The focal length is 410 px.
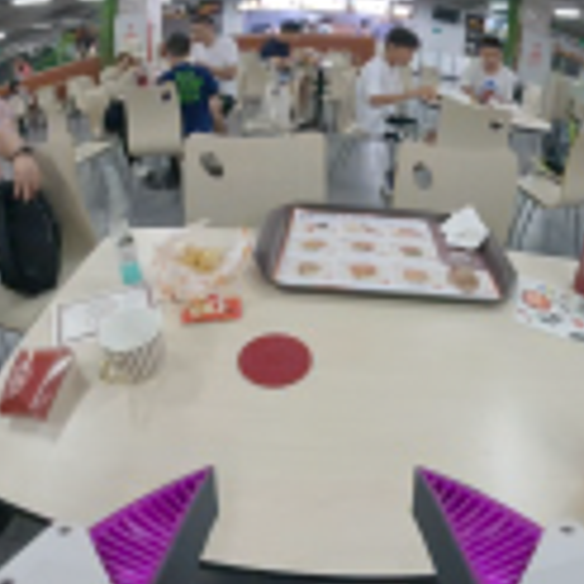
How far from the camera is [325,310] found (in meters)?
0.59

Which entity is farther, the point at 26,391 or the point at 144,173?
the point at 144,173

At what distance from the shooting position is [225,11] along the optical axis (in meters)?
6.14

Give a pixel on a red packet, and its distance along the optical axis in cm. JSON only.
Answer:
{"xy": [40, 382], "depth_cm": 41.8}

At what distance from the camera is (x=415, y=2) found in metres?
5.83

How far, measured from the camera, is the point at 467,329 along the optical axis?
21.75 inches

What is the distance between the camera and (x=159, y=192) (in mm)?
3060

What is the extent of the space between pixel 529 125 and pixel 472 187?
134.5cm

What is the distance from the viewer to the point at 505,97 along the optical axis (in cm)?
225.1

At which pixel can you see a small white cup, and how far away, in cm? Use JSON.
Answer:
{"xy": [130, 348], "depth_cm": 44.7}

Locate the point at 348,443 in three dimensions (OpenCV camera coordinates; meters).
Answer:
(0.058, 0.156, 0.406)

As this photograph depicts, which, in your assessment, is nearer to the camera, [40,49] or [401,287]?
[401,287]

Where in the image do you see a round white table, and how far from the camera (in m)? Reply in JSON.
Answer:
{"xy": [348, 434], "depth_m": 0.416}

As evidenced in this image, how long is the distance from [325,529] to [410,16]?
7.98m

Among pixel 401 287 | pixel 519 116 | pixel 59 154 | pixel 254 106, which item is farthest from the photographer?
pixel 254 106

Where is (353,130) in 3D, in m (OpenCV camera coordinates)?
(0.409, -1.121, 2.696)

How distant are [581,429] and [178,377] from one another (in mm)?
505

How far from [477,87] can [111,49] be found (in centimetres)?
579.6

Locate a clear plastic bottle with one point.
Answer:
[130,263]

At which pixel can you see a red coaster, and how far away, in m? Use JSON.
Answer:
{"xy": [277, 358], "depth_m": 0.511}

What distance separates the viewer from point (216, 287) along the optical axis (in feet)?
2.07

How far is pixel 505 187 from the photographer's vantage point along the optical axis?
0.94 m

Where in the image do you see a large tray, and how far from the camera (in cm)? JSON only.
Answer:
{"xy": [386, 254], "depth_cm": 70.5}
